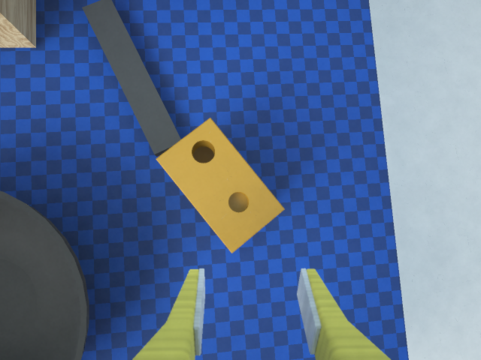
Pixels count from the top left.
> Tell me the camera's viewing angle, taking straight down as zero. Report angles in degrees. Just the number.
8
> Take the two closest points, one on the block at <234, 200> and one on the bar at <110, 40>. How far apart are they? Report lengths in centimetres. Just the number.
0.9
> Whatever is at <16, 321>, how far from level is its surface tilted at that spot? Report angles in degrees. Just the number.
0
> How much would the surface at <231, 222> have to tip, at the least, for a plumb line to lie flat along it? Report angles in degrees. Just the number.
90
